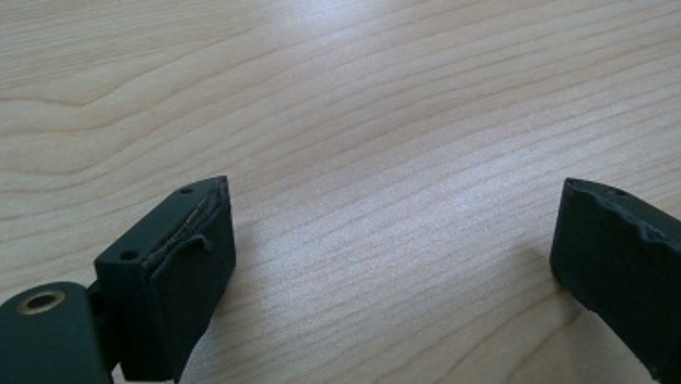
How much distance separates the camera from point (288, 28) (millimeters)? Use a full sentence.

The depth of point (288, 28) is 139 millimetres.

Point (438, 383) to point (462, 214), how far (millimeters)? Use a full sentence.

A straight line from point (438, 383) to point (462, 214) would be 42 millimetres long.

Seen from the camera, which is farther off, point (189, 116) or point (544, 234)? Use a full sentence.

Of point (189, 116) and point (544, 234), the one with the larger depth is point (189, 116).

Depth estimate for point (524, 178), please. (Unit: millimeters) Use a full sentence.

The camera is separated from point (524, 178) by 110 millimetres.

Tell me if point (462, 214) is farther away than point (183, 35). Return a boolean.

False

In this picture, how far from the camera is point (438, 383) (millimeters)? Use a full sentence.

Point (438, 383) is at a depth of 88 millimetres.

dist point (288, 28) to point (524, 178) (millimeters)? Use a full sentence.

The 3D distance between point (288, 28) and point (524, 178) comes to 92 millimetres.

